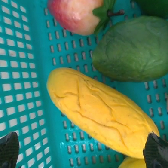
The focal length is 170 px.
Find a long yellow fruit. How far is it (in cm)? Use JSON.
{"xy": [99, 111], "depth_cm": 14.7}
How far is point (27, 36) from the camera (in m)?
0.186
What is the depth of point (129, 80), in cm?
15.1
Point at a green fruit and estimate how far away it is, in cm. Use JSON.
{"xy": [138, 47], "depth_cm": 13.3}
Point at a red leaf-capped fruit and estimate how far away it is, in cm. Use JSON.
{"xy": [78, 4], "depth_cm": 14.7}
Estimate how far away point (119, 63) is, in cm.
14.3
